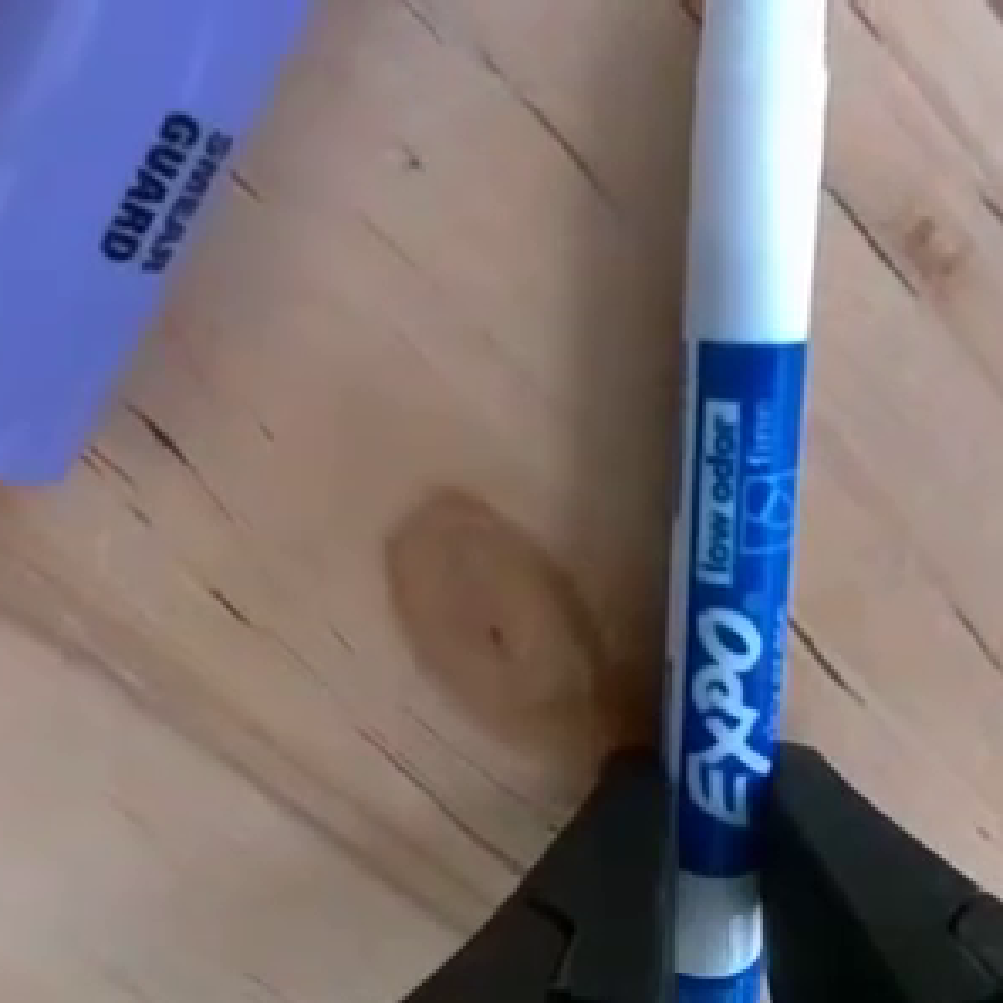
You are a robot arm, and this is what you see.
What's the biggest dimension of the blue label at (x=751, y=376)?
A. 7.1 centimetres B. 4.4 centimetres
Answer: B. 4.4 centimetres
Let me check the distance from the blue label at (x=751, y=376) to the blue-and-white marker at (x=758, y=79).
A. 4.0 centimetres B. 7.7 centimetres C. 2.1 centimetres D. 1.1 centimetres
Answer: C. 2.1 centimetres
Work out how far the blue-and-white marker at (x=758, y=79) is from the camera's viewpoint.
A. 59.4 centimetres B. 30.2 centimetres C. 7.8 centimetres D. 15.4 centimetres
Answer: C. 7.8 centimetres
